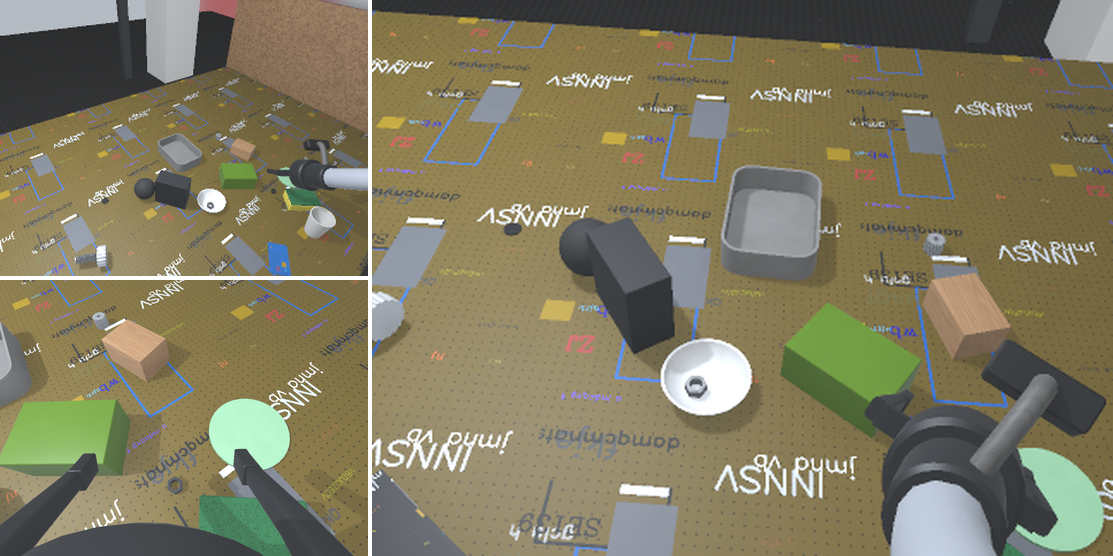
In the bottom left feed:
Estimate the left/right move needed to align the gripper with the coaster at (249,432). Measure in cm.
Should be 9.8 cm right.

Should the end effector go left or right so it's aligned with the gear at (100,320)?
From what I can see, left.

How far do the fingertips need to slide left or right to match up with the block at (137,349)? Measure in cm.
Roughly 4.7 cm left for the block at (137,349).

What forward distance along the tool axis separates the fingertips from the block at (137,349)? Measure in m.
Estimated 0.172 m.

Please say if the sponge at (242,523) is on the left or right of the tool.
right

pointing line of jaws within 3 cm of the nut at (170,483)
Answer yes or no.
No

